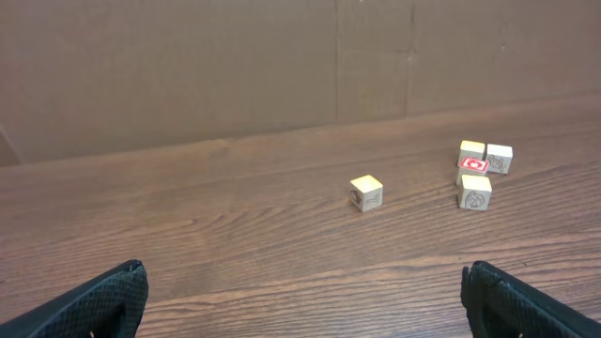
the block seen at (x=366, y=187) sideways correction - right by 3.1 inches
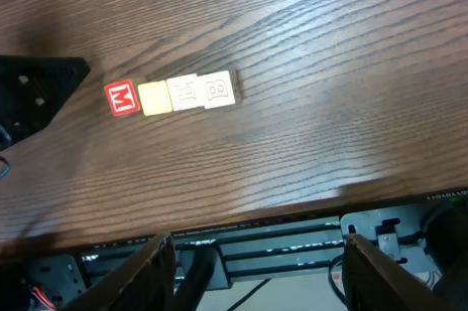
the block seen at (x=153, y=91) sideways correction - left by 3.9 inches
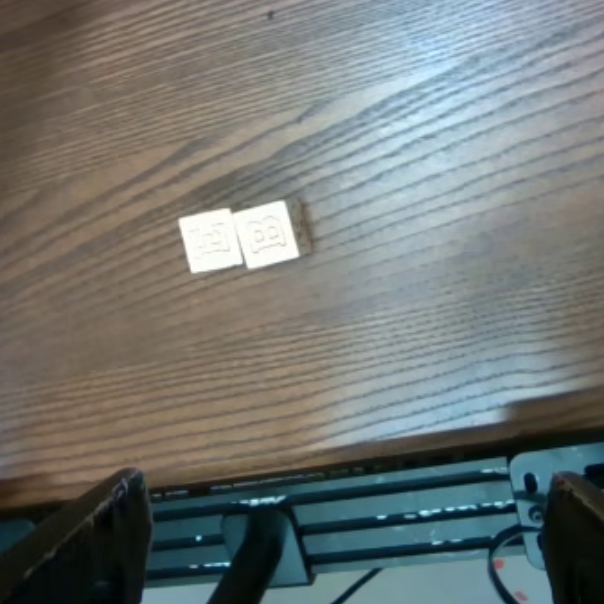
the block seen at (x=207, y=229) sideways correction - left by 2.9 inches
